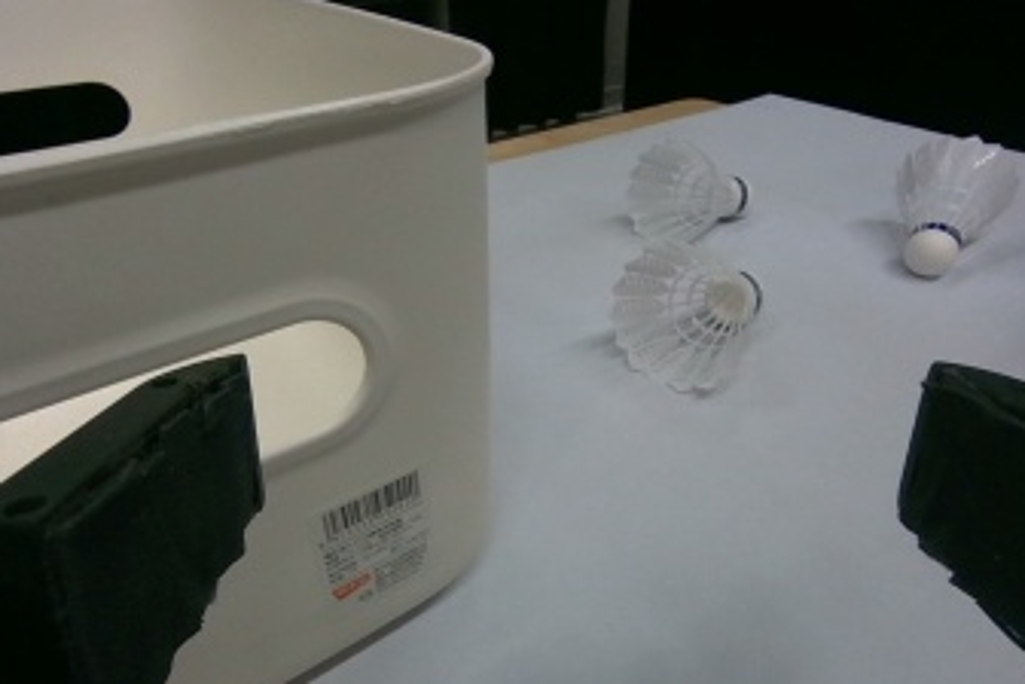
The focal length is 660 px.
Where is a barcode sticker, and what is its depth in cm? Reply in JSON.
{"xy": [373, 532], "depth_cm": 15.9}
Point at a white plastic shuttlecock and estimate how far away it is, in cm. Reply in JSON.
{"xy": [956, 181], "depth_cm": 36.5}
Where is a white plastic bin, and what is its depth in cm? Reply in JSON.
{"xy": [263, 224], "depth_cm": 10.8}
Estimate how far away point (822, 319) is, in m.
0.331
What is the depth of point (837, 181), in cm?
48.3
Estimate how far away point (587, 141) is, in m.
0.569
